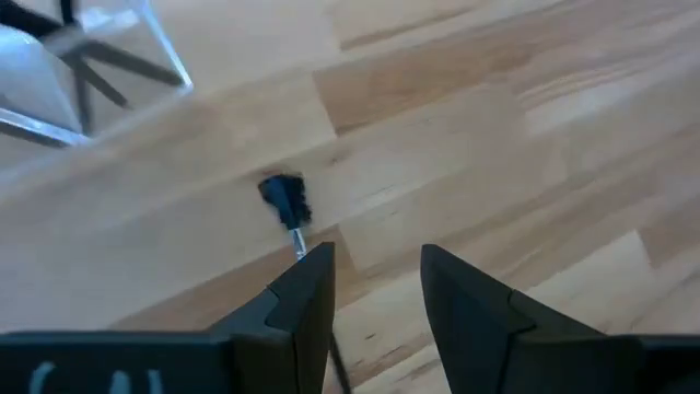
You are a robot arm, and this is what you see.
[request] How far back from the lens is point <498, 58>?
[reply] 22.1cm
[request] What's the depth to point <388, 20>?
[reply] 20.5cm
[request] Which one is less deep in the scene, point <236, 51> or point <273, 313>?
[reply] Point <273, 313>
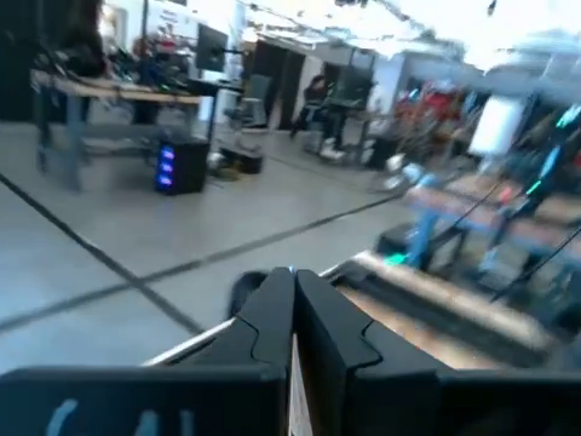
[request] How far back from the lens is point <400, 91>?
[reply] 488.8cm
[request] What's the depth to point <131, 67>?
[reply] 326.2cm
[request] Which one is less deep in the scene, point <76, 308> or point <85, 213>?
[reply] Point <76, 308>
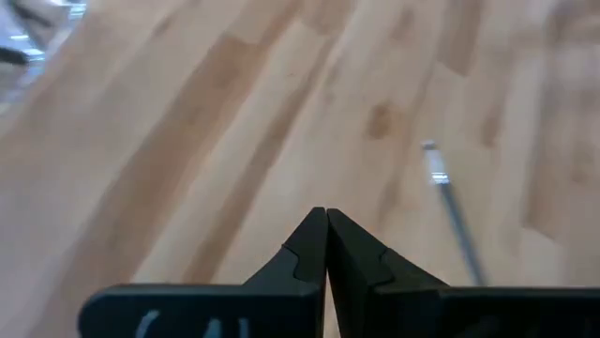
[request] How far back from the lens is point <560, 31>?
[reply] 36.3cm
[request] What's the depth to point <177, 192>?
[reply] 20.5cm
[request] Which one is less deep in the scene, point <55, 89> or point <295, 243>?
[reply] Point <295, 243>
